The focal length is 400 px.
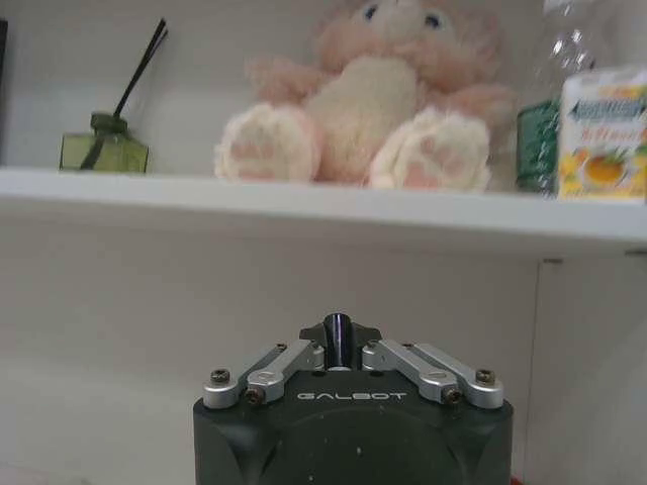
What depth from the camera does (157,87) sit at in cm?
45.6

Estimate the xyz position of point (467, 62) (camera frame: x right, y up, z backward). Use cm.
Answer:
(12.8, 15.9, -34.0)

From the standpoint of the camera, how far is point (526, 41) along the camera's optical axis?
0.385m

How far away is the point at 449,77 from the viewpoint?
1.098ft

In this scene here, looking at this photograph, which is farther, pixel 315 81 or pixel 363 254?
pixel 363 254

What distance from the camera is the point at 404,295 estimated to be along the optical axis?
0.401 meters

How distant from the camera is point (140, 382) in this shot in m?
0.449

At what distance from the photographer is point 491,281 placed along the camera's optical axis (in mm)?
387

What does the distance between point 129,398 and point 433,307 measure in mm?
354

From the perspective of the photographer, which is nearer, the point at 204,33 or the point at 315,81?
the point at 315,81

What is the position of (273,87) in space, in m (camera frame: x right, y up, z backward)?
(-0.041, 0.142, -0.355)

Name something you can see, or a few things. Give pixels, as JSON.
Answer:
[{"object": "dark pen", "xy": [337, 336]}]

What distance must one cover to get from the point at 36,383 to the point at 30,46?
41.7cm

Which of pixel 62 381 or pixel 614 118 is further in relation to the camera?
pixel 62 381

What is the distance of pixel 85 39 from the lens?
1.560 ft

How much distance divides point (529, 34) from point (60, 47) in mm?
535

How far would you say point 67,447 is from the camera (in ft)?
1.526

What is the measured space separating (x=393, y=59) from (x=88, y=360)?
46.4cm
